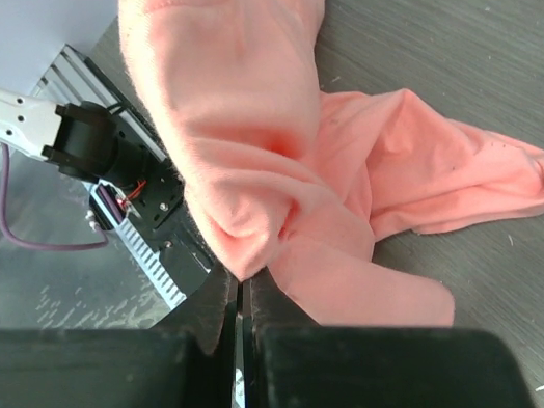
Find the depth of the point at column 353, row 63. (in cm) Depth: 47.7 centimetres.
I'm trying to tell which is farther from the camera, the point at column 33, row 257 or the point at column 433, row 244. The more distant is the point at column 33, row 257.
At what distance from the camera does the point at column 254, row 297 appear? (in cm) 10.0 centimetres from the camera.
